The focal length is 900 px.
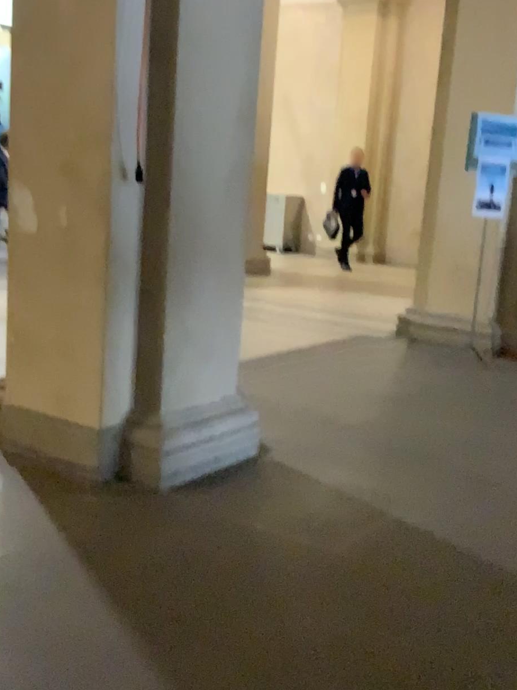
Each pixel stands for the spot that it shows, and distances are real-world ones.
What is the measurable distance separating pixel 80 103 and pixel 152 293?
779mm

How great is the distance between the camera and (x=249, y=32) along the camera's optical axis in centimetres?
366

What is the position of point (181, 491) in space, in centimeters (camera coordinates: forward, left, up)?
(362, 31, -59)

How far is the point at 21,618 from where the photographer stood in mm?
2508

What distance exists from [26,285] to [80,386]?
510 millimetres

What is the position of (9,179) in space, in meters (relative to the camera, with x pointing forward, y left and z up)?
(3.74, 1.03, 0.68)

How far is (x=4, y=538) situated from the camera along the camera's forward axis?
9.99ft

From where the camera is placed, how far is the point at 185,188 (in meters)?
3.64

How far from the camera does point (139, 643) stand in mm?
2420

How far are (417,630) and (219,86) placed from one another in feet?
7.26

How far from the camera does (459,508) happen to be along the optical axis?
3622 mm

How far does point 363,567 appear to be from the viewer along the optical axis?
2.99 m

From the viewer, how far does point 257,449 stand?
418 centimetres

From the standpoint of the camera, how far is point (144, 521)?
3.27 metres

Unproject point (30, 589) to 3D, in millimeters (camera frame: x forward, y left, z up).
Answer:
(2688, 680, -726)
